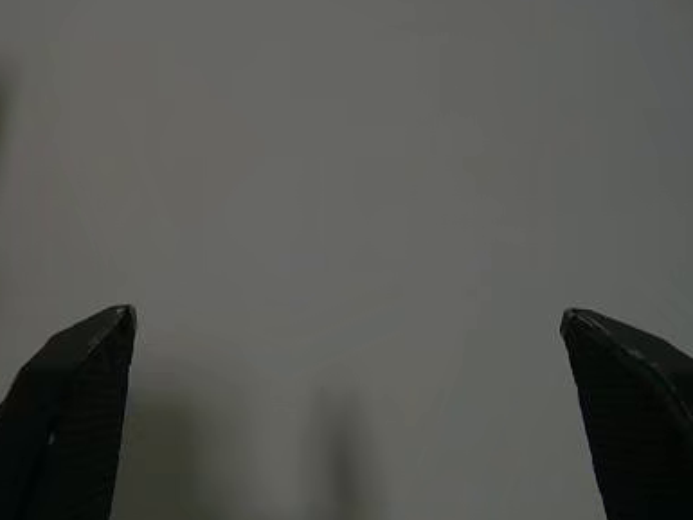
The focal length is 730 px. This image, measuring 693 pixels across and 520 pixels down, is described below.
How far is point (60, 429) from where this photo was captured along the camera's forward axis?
7.6 centimetres

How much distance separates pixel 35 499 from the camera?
0.07m

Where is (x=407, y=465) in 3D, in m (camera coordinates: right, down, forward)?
(0.019, 0.065, 0.239)

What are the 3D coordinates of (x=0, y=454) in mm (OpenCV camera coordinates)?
(-35, 20, 73)

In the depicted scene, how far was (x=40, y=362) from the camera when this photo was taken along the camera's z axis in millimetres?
86

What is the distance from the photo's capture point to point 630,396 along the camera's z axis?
0.09 m

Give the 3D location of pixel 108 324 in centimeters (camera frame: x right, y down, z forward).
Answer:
(-3.4, 0.9, 10.2)

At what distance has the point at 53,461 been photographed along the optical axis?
75 millimetres

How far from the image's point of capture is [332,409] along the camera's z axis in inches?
9.53

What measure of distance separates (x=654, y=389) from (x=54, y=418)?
0.07 m

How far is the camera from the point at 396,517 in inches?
9.13

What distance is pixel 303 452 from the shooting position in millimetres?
235

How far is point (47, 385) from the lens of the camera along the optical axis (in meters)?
0.08
